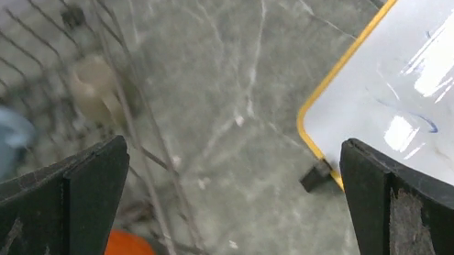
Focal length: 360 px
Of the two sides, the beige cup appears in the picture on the left.
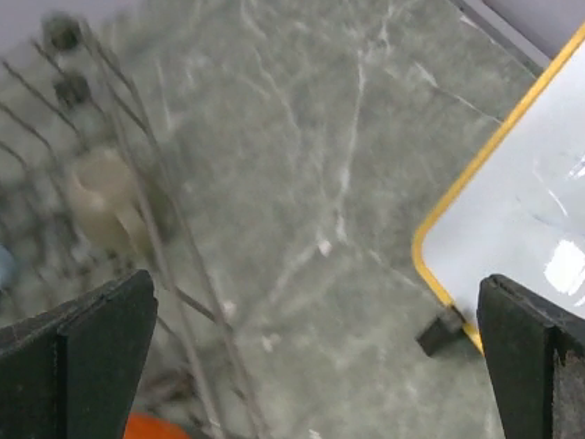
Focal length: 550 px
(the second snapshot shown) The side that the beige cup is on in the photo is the left.
